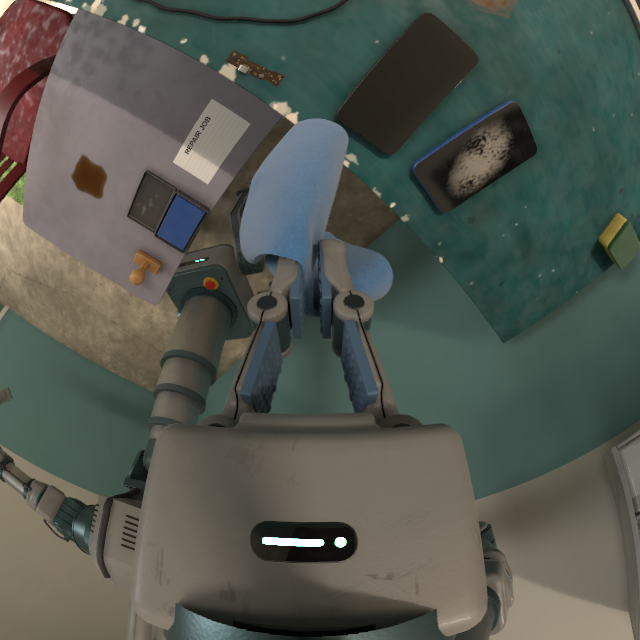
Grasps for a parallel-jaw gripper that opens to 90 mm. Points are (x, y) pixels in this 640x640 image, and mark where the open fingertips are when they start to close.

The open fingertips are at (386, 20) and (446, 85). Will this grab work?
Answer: No

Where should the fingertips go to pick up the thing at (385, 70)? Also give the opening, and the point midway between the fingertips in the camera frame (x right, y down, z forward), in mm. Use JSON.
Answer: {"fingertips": [[369, 53], [441, 111]], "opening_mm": 90, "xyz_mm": [83, -224, 193]}

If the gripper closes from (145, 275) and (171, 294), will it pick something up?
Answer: No

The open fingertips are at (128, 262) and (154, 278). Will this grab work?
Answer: Yes

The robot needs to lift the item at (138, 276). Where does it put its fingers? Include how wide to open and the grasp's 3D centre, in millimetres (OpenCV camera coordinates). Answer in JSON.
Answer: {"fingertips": [[127, 263], [154, 281]], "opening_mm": 69, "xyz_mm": [-358, -95, 487]}

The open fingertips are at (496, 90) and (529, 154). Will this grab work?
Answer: No

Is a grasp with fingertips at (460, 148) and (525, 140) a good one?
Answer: No

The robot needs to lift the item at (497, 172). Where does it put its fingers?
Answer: [[457, 122], [493, 186]]

